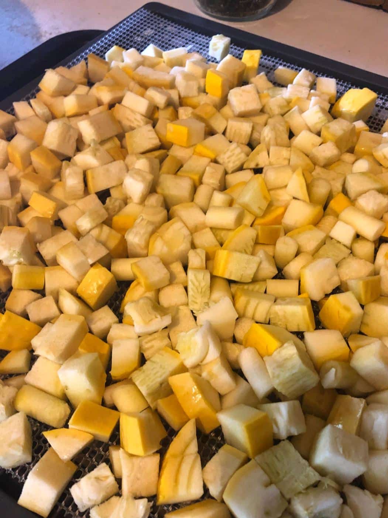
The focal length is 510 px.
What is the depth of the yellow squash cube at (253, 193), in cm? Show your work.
Edges: (261, 174), (239, 206)
Actual size: about 2.3 cm
Size in pixels = sqrt((261 - 239)^2 + (206 - 174)^2) = 39 px
Depth = focal length * actual size / size in pixels = 510 * 2.3 / 39 = 30.1 cm
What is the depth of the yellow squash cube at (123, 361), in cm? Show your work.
Edges: (125, 338), (125, 378)
Actual size: about 2.0 cm
Size in pixels = 378 - 338 = 40 px
Depth = focal length * actual size / size in pixels = 510 * 2.0 / 40 = 25.5 cm
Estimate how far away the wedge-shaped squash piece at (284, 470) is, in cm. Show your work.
Edges: (270, 447), (304, 490)
Actual size: about 2.4 cm
Size in pixels = sqrt((304 - 270)^2 + (490 - 447)^2) = 55 px
Depth = focal length * actual size / size in pixels = 510 * 2.4 / 55 = 22.3 cm
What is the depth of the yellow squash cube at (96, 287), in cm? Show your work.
Edges: (109, 271), (85, 303)
Actual size: about 2.2 cm
Size in pixels = sqrt((109 - 85)^2 + (303 - 271)^2) = 40 px
Depth = focal length * actual size / size in pixels = 510 * 2.2 / 40 = 28.1 cm
